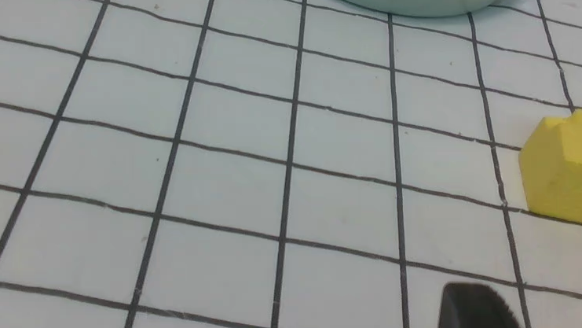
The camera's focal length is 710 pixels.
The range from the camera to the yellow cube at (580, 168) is 290 millimeters.
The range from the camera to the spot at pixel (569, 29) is 422 millimeters.
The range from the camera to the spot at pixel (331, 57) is 351 millimeters.
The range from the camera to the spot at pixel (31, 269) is 236 millimeters.
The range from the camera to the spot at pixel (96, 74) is 305 millimeters.
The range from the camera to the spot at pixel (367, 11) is 386 millimeters.
